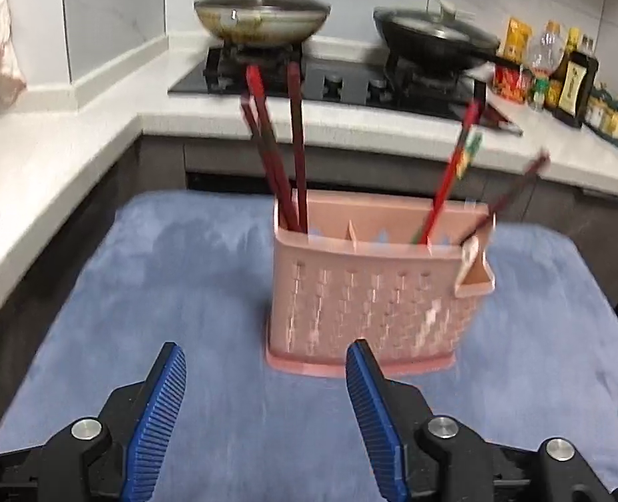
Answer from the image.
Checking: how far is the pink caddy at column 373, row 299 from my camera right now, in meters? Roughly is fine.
0.31 meters
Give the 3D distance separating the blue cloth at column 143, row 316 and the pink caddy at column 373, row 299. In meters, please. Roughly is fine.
0.23 meters
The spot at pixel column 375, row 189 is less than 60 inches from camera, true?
yep
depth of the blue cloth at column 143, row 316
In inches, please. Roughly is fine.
15 inches
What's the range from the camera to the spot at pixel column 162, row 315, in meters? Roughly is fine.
0.39 meters
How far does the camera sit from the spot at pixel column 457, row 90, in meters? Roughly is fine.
0.92 meters
